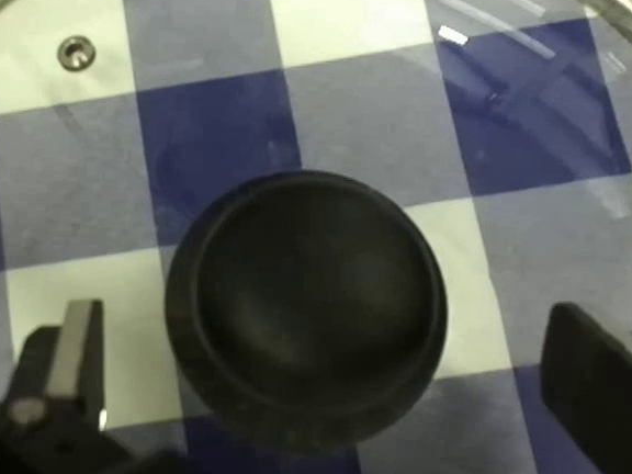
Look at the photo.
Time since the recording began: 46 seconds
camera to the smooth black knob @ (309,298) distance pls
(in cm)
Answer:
Roughly 15.3 centimetres
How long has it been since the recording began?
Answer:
It has been 46 seconds since the recording began.
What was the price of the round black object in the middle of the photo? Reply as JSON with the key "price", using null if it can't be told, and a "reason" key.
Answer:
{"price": null, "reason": "The price can't be told from the photo."}
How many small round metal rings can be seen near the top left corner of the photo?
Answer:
There is one small round metal ring there.
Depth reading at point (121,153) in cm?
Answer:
Roughly 20.8 centimetres
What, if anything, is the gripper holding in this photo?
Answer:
The gripper isn't holding anything.
